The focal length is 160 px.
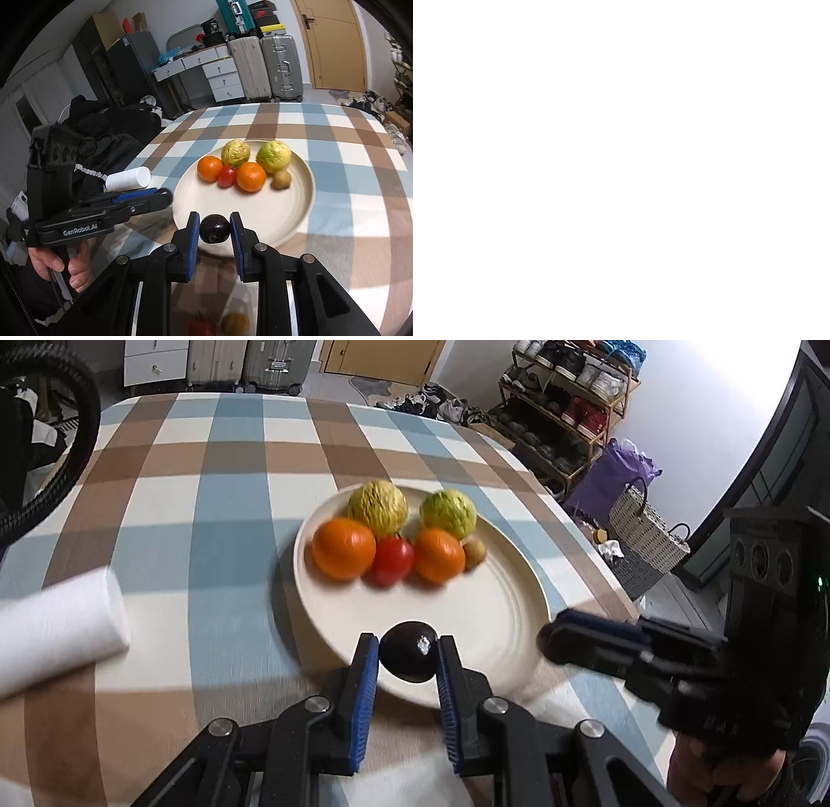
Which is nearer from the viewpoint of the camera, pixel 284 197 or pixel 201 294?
pixel 201 294

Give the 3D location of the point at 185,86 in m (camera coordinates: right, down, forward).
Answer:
(-0.413, -1.366, 2.034)

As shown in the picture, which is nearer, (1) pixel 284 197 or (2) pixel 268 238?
(2) pixel 268 238

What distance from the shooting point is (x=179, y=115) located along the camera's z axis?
204.2 centimetres

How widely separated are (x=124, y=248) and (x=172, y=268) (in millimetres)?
215

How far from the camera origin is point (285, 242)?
15.8 cm

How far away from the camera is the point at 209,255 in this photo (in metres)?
0.179

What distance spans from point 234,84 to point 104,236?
1.714 metres

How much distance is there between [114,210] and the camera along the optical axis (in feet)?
0.398

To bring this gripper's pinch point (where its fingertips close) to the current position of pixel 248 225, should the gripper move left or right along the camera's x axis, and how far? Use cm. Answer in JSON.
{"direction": "right", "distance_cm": 4.2}

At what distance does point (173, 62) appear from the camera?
1.391m

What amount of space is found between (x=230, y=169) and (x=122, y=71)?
234.2cm

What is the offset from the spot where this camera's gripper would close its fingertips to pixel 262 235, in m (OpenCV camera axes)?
(0.056, 0.029, 0.042)

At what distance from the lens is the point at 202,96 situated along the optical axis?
208.8 cm

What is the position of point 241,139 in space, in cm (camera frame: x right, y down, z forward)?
(6.0, -8.7, 33.4)

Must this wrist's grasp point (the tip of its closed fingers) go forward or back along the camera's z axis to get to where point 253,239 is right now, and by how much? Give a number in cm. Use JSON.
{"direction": "back", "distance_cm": 4.0}

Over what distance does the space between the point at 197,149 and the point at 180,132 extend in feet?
0.471

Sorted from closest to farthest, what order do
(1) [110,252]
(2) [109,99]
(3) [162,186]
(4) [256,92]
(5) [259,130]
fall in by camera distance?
1. (1) [110,252]
2. (3) [162,186]
3. (5) [259,130]
4. (4) [256,92]
5. (2) [109,99]

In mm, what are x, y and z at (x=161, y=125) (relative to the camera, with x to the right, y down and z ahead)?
(-305, -312, 849)

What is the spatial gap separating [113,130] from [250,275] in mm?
796

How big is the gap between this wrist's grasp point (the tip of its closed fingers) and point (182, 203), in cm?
11.3

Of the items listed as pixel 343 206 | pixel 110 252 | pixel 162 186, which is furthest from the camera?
pixel 162 186

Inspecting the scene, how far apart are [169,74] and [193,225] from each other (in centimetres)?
194.3

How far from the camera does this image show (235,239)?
0.310ft

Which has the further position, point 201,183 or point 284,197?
point 201,183

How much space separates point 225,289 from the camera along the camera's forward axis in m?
0.143

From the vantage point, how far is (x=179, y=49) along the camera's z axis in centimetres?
155.6
